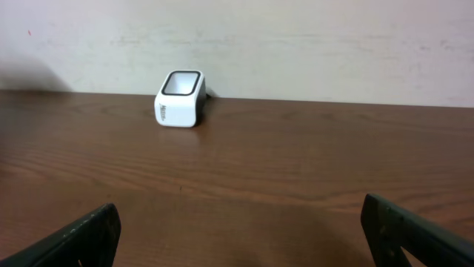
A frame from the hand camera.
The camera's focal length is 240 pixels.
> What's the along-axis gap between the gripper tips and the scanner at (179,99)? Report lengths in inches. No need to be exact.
15
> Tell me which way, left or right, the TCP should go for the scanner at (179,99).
left
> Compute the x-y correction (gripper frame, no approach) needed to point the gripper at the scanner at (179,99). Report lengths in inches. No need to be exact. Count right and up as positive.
[-4, -3]
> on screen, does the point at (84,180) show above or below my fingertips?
above
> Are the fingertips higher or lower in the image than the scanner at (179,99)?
lower
